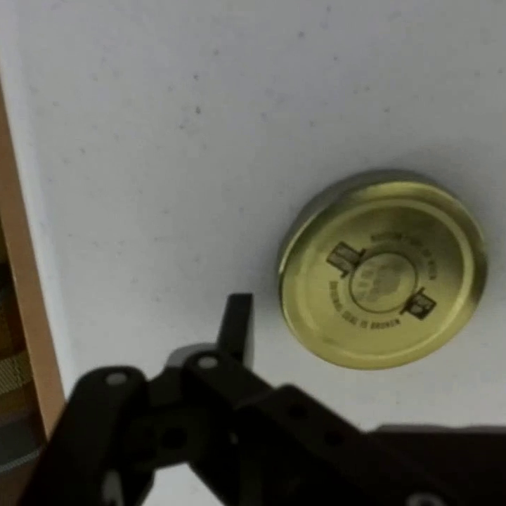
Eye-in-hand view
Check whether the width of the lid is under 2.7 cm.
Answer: No.
